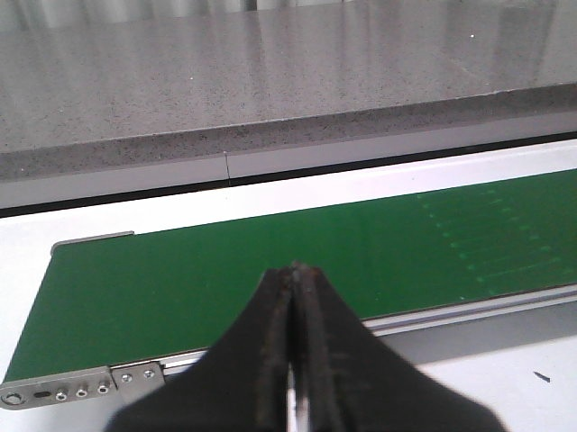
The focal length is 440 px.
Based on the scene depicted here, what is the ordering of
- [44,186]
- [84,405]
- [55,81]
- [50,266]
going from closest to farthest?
[84,405] < [50,266] < [44,186] < [55,81]

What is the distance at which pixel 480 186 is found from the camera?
0.469 metres

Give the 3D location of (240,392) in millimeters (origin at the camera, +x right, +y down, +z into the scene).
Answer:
(-7, 28, 64)

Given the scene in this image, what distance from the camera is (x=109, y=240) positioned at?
0.433 m

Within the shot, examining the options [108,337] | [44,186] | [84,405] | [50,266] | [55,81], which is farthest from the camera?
[55,81]

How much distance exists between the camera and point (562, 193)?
449 mm

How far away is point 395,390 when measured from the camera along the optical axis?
0.065m

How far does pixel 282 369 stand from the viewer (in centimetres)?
8.1

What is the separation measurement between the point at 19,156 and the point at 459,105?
0.567m

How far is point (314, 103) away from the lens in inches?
23.96

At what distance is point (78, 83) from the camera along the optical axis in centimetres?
71.9

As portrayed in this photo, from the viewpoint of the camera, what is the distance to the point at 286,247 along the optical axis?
412 millimetres

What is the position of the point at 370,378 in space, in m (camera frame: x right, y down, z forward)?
(0.012, 0.028, 0.068)

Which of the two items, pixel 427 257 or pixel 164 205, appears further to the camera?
pixel 164 205

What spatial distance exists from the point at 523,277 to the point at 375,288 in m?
0.120

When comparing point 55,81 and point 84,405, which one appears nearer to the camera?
point 84,405

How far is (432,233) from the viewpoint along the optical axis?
415 millimetres

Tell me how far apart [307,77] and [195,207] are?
0.888ft

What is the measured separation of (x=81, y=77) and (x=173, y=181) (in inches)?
11.14

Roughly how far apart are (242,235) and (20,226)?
0.335 m

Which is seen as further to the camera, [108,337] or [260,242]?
[260,242]

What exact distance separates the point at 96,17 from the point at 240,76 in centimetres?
55.0

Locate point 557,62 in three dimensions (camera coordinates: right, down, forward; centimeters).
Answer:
(40.9, -20.4, 68.0)
